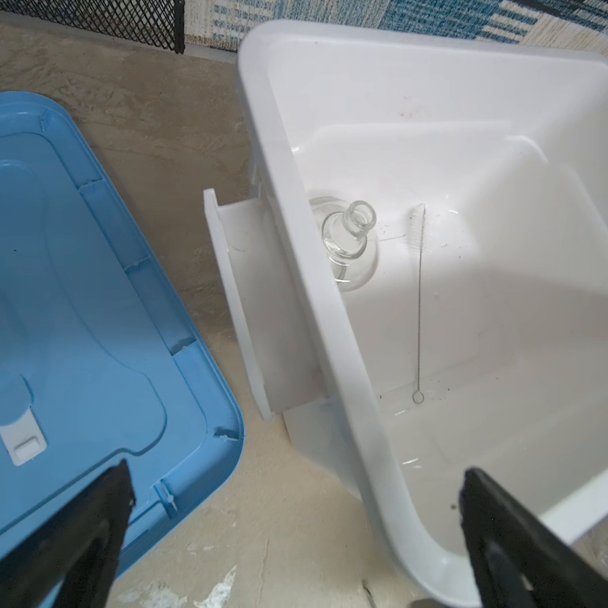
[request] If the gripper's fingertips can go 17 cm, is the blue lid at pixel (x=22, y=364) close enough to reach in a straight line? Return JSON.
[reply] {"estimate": false}
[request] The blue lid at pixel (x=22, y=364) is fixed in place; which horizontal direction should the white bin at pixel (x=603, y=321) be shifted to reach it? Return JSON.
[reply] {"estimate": "left"}
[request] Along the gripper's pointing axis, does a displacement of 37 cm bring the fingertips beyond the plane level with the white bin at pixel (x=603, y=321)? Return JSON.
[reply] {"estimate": true}
